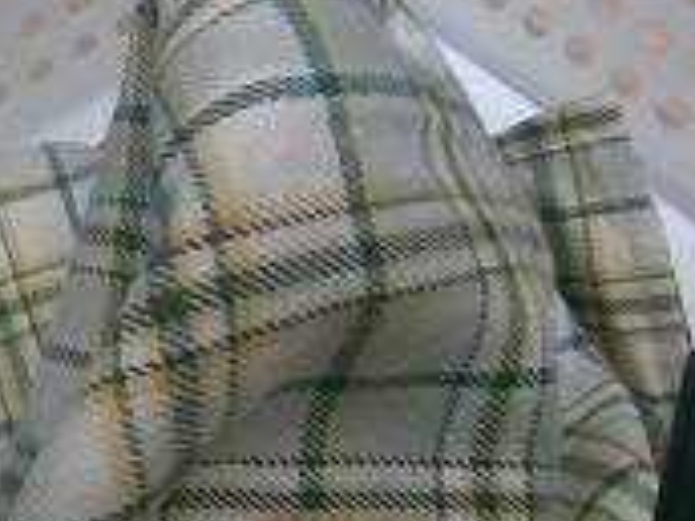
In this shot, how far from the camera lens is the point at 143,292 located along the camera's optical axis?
76 millimetres

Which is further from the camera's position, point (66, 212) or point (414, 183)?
point (66, 212)

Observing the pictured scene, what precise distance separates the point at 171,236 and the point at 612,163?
10.8cm

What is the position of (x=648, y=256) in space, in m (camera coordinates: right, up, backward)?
(0.051, 0.000, -0.167)

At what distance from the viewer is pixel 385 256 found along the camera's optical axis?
0.09m

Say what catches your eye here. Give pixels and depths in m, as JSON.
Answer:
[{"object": "plaid cloth", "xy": [280, 365], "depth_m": 0.086}]

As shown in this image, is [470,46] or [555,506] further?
[470,46]

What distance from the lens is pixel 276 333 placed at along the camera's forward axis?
8.2 cm

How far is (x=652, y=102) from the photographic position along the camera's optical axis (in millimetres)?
255

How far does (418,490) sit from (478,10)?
20.2 cm

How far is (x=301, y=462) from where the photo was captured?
0.328 ft

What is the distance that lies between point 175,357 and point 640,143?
0.697 ft

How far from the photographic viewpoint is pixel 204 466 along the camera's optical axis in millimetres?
97

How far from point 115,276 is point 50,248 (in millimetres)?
51

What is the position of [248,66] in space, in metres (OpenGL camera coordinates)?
(-0.010, 0.019, -0.086)

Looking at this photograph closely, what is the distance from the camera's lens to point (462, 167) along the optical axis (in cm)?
10.6

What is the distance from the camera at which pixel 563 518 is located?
4.87 inches

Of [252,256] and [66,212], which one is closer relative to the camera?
[252,256]
